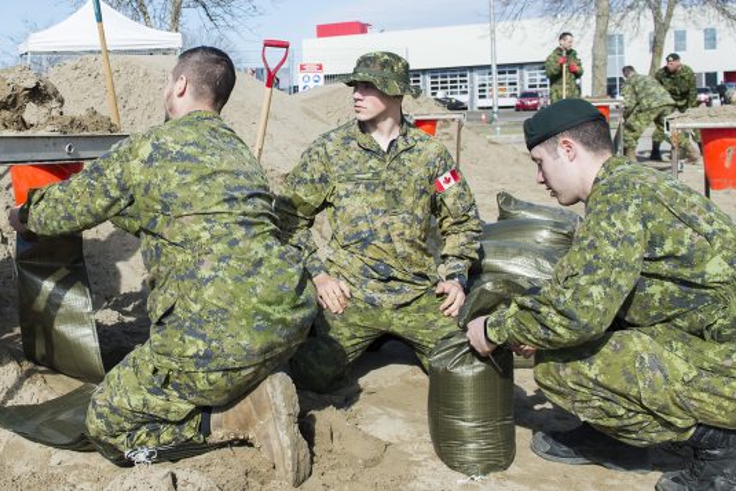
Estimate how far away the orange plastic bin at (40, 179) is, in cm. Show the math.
Edges: (10, 177), (82, 166)
Physical span ~ 33.2 cm
Span in pixels = sqrt((82 - 10)**2 + (177 - 166)**2) = 73 px
Focal length ~ 930 px
Depth = focal length * physical span / span in pixels = 930 * 33.2 / 73 = 423.0 cm
